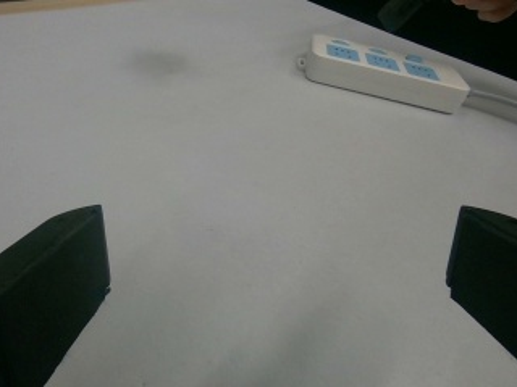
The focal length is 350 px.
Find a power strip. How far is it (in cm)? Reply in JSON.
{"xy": [398, 76], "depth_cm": 35.1}
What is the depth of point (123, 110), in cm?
27.1
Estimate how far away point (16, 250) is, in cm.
6.5
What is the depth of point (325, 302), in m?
0.179
